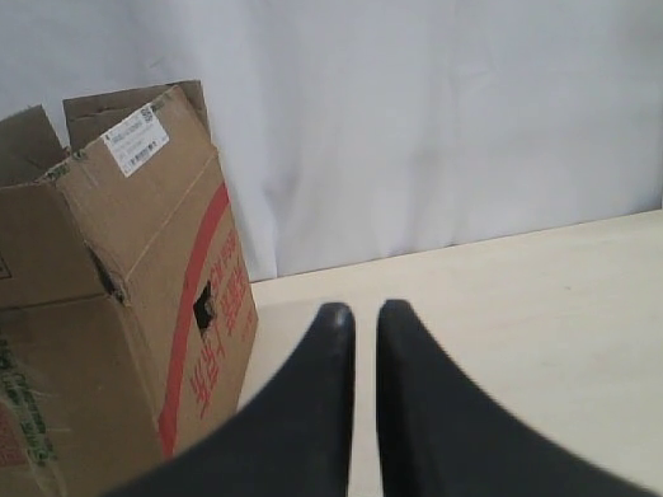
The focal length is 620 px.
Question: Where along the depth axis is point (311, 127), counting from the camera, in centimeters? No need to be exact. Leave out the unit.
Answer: 64

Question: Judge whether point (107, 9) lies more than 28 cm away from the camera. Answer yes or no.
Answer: Yes.

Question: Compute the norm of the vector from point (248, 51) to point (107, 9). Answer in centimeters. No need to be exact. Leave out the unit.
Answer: 13

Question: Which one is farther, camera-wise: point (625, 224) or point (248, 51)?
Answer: point (625, 224)

